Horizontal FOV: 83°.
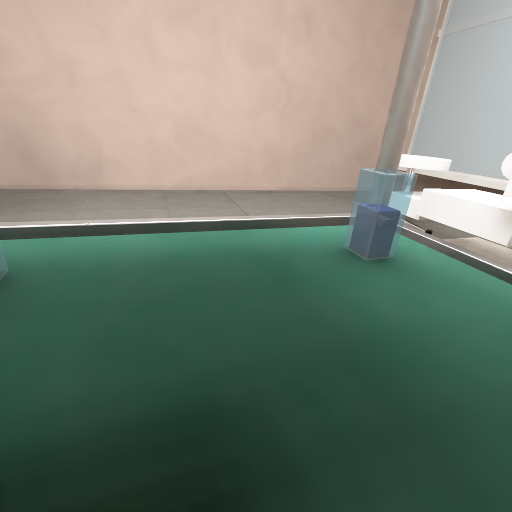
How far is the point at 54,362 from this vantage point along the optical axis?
0.368 feet

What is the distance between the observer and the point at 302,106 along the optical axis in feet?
9.943

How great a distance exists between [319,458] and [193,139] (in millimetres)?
3043

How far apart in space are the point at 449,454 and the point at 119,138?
3044mm

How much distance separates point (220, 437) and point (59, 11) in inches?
124.03

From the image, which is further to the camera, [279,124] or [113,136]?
[279,124]

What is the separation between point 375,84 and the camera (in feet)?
10.492

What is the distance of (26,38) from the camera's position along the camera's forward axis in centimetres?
215.1

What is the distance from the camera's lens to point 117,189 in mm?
2768

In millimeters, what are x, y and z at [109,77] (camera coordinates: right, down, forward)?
(-1224, -1492, 2405)

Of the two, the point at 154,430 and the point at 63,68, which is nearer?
the point at 154,430

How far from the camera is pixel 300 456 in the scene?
8.7cm

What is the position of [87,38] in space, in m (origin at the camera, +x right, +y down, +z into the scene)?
(-1.325, -1.710, 2.263)

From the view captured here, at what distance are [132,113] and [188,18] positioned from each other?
0.913m

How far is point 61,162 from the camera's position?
253.4 centimetres

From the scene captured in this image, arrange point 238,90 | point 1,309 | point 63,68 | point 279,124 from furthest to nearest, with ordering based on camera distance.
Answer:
point 279,124
point 238,90
point 63,68
point 1,309

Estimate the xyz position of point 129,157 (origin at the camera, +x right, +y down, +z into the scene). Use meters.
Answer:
(-1.183, -0.921, 2.692)

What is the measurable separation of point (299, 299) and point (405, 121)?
30.1cm

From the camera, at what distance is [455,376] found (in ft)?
0.398

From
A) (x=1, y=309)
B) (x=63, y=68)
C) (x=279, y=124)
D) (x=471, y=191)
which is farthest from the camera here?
(x=279, y=124)

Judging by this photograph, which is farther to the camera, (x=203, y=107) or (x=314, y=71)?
(x=314, y=71)

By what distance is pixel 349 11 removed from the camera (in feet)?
9.215

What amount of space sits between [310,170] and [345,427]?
3.484 metres
